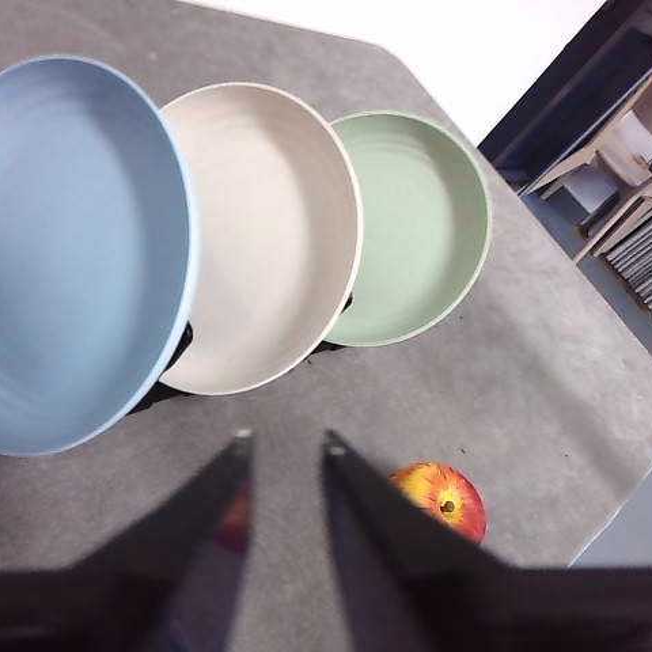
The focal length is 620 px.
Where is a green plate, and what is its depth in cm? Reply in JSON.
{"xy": [421, 184], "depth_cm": 52.8}
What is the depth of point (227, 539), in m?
0.11
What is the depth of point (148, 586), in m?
0.09
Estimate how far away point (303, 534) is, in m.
0.42
